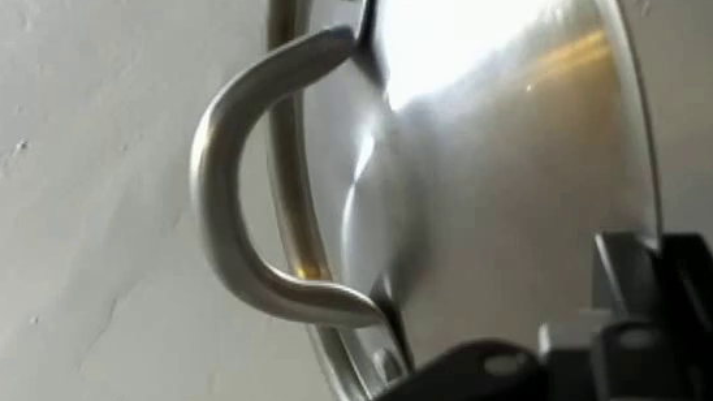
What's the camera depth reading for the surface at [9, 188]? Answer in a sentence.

The surface at [9, 188] appears at a camera distance of 444 millimeters.

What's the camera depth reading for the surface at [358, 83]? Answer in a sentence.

The surface at [358, 83] appears at a camera distance of 257 millimeters.

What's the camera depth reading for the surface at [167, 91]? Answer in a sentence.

The surface at [167, 91] appears at a camera distance of 452 millimeters.

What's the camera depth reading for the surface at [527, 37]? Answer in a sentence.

The surface at [527, 37] appears at a camera distance of 195 millimeters.

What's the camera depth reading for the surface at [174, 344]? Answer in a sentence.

The surface at [174, 344] appears at a camera distance of 439 millimeters.

